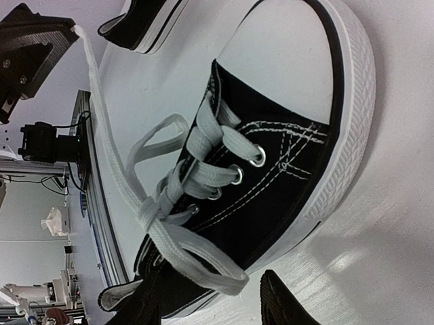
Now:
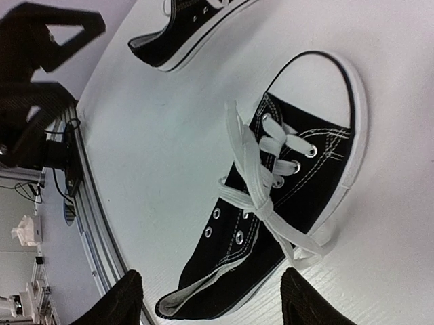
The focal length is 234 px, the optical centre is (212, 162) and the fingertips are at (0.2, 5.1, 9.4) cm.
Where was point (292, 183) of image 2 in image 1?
[231, 198]
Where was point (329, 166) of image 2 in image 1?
[285, 185]
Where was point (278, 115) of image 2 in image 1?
[215, 95]
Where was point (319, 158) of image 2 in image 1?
[269, 169]
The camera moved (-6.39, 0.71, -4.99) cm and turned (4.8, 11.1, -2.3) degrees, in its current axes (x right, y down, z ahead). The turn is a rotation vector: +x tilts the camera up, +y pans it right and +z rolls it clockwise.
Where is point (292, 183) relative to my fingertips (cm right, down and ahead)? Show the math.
Match in image 1: (231, 198)
Lens distortion: small
With the camera's turn undone = (231, 198) rotated by (-4.8, -11.1, 2.3) degrees = (184, 218)
Shift in x = 184 - 292 = -108 px
Pixels from centre = 184 - 212 = -28 px
Depth = (focal length * move right - pixels from centre * move ahead) / shift = (234 * (-6.39) - (-28) * (-4.99)) / (-108) = (-1495.26 - 139.72) / (-108) = -1634.98 / (-108) = 15.1 cm
Right of the camera: about 5.5 cm
Down from the camera: about 1.4 cm
Offset = (right, down, depth) - fingertips = (5.5, 1.4, 15.1) - (0.2, 5.1, 9.4) = (5.3, -3.7, 5.7) cm
If I closed now, would that point be between the fingertips? no
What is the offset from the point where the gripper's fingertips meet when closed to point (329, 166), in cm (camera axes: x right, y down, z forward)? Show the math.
Match in image 1: (285, 185)
Lens distortion: too large to triangulate
Estimated depth: about 13.8 cm
Right of the camera: about 7.6 cm
Down from the camera: about 0.2 cm
Offset = (right, down, depth) - fingertips = (7.6, 0.2, 13.8) - (0.2, 5.1, 9.4) = (7.4, -4.9, 4.4) cm
If I closed now, would that point be between the fingertips? no
